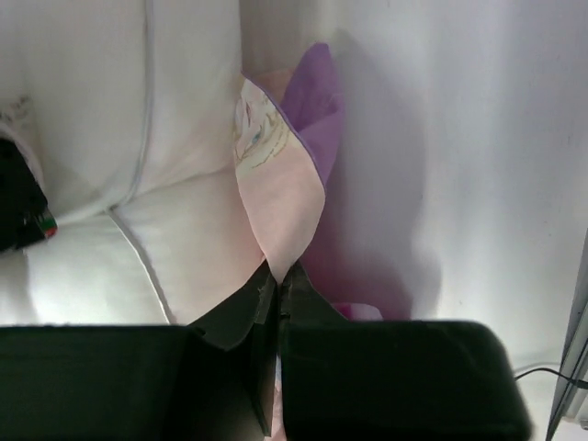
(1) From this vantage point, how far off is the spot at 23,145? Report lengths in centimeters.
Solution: approx. 14.5 centimeters
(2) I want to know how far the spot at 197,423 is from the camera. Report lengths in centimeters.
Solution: approx. 3.9 centimeters
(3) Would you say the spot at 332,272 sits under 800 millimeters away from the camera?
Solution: yep
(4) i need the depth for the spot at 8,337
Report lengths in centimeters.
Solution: approx. 3.4 centimeters
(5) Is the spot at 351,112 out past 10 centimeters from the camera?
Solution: yep
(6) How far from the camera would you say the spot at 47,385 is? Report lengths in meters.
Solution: approx. 0.031 meters
